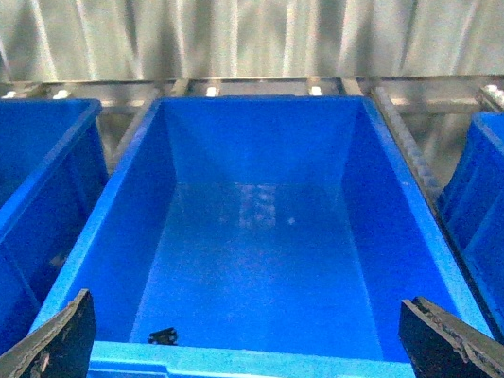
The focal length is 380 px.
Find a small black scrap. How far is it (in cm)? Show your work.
Location: (164, 336)
Endpoints: (148, 336), (177, 336)
Apparent size = 177 - 148 = 29 px
Physical size: about 3.6 cm
Depth = focal length * physical size / apparent size = 380 * 3.6 / 29 = 47.2 cm
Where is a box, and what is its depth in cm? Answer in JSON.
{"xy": [243, 363], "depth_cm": 26.7}
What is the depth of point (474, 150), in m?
0.539
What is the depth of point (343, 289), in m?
0.538
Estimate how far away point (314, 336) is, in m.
0.477
